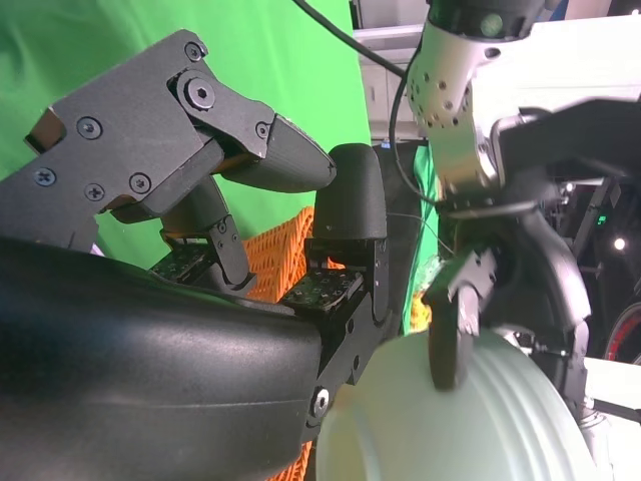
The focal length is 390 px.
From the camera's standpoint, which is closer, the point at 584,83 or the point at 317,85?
the point at 317,85

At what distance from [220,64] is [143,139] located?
311mm

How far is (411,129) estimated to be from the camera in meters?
2.225

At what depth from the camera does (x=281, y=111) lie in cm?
48.4

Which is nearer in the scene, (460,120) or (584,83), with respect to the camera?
(460,120)

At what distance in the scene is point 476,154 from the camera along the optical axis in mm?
253

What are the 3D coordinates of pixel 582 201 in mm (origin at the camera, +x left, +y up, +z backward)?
(-3010, 442, -4515)

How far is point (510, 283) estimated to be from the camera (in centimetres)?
25.7

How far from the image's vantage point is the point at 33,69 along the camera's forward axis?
212mm

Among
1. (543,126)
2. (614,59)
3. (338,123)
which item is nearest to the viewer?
(543,126)

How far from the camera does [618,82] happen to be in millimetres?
2022

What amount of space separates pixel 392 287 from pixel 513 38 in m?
0.864

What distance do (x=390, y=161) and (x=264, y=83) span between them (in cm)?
91.0

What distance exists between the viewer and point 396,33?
1.837m

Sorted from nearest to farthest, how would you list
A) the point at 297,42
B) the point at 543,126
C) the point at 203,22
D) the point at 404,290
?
the point at 543,126
the point at 203,22
the point at 297,42
the point at 404,290

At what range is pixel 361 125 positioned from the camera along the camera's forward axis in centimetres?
79.5

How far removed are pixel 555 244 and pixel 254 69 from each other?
33.9 centimetres

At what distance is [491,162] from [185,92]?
0.210m

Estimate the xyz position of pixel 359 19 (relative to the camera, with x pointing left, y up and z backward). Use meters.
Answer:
(-0.178, 1.174, -2.059)

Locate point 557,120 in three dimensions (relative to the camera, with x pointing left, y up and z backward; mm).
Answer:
(-134, 69, -223)

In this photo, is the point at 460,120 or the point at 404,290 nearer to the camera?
the point at 460,120

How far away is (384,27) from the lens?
205.4cm

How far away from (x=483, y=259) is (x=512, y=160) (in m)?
0.065
